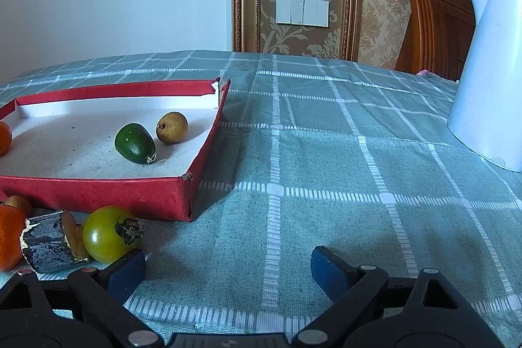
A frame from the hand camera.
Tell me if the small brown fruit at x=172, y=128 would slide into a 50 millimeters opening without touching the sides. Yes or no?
Yes.
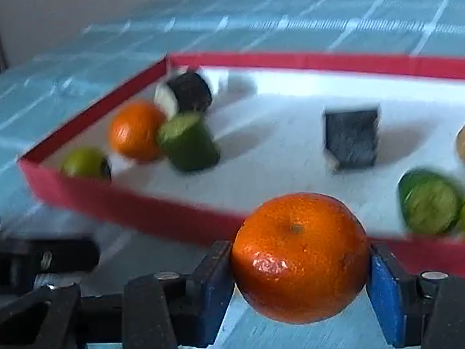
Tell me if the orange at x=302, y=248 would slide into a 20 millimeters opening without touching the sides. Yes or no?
No.
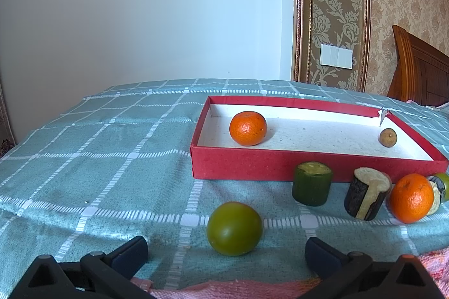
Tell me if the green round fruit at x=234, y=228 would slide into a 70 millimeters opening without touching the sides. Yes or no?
Yes.
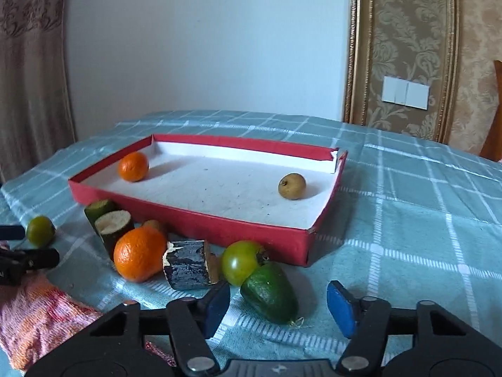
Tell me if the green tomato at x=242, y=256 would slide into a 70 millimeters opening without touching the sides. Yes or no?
Yes.
